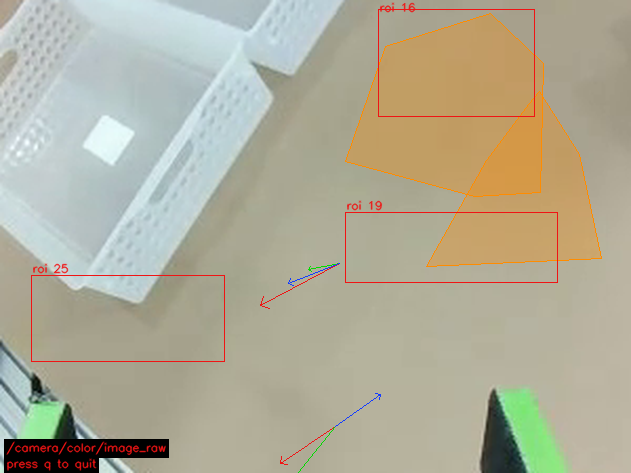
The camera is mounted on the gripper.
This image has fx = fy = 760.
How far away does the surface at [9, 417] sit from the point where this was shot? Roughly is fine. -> The depth is 30 inches.
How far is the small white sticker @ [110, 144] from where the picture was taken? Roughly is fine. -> 26 inches from the camera.
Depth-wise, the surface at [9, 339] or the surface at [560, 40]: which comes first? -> The surface at [560, 40] sits closer.
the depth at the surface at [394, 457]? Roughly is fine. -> Depth: 18 inches.
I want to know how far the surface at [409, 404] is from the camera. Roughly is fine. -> Depth: 18 inches.
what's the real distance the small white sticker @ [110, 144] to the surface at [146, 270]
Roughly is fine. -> Looks like 6 inches.
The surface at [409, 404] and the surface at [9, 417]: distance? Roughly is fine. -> It comes to 20 inches.
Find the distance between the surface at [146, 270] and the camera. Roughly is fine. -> The surface at [146, 270] sits about 22 inches away.
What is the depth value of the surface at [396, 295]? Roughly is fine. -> Close to 19 inches.
